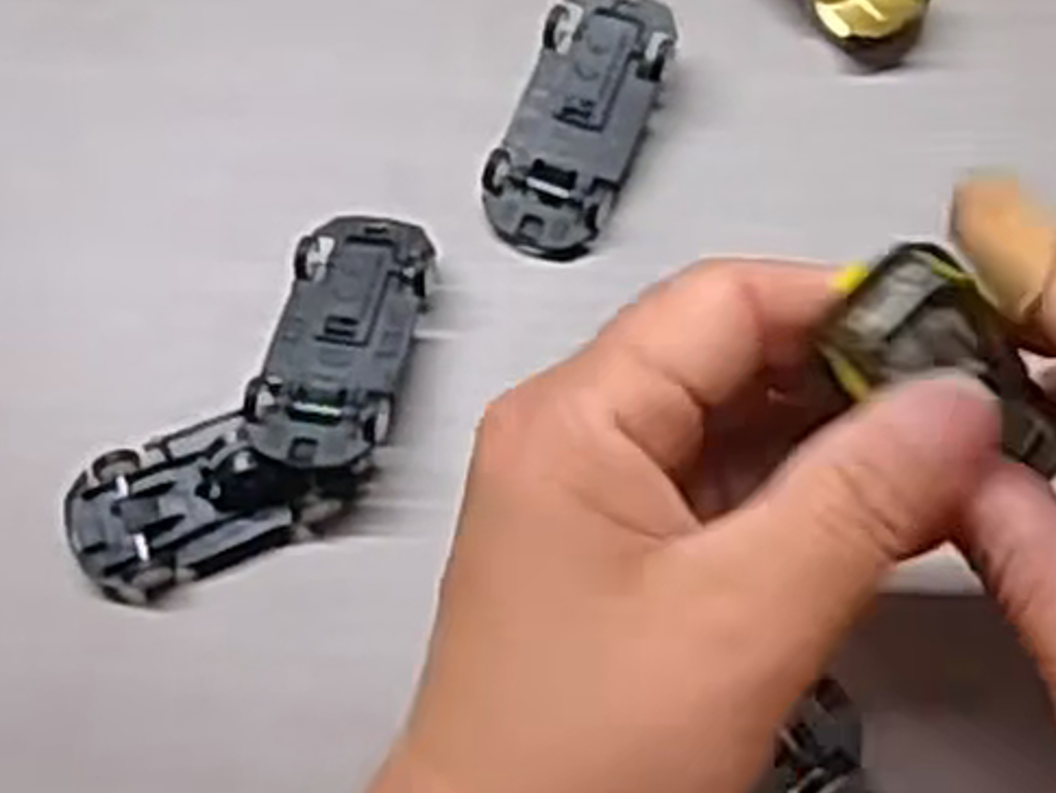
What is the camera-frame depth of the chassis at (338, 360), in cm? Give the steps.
Opposite edges: (379, 217), (303, 471)
True span across the line of sight ≈ 6.0 cm
Apparent span = sqrt((379 - 303)^2 + (471 - 217)^2) = 265 px
Focal length ≈ 1610 px
Depth = focal length * true span / apparent span = 1610 * 6.0 / 265 = 36.5 cm
